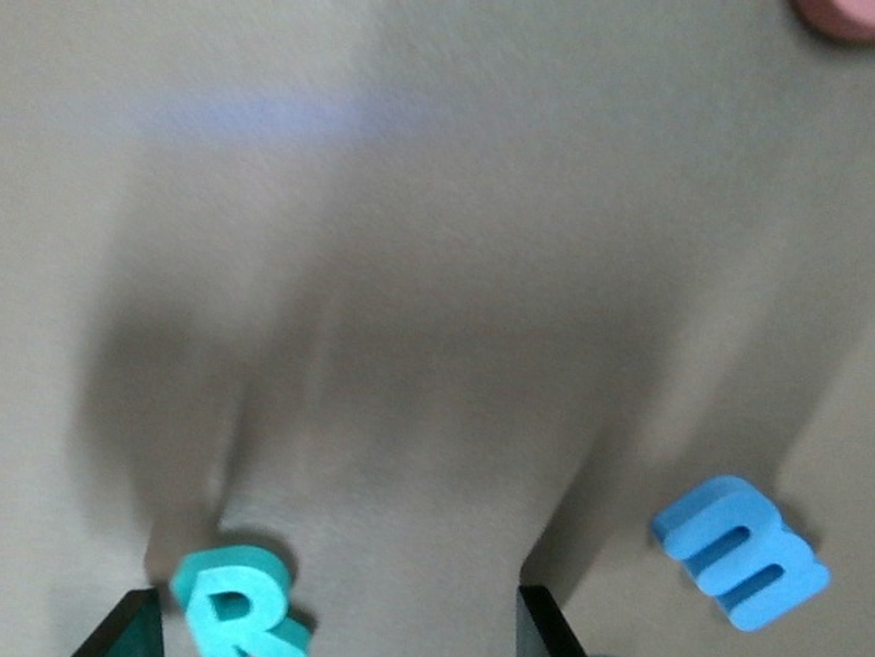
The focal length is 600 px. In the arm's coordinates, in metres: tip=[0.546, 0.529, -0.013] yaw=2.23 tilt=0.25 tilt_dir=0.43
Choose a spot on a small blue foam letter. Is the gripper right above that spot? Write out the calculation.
Small blue foam letter: pixel (229, 590)
Going straight down, the gripper lands at: (340, 595)
Gap right in the image ~ -0.024 m
Gap up in the image ~ 0.017 m
Image right, in the arm's axes = (cos(yaw), sin(yaw)) = (cos(2.23), sin(2.23)) = (-0.612, 0.790)
Image up, in the arm's axes = (-sin(yaw), cos(yaw)) = (-0.790, -0.612)
Move = gap right * image right + gap up * image up = -0.024 * (-0.612, 0.790) + 0.017 * (-0.790, -0.612) = (0.001, -0.029) m
Target = tip + move = (0.546, 0.529) + (0.001, -0.029) = (0.547, 0.500) m
Distance to move = sqrt(0.001**2 + (-0.029)**2) = 0.029 m
Lined up (within 0.02 m)? 0.029 >= 0.02, so no
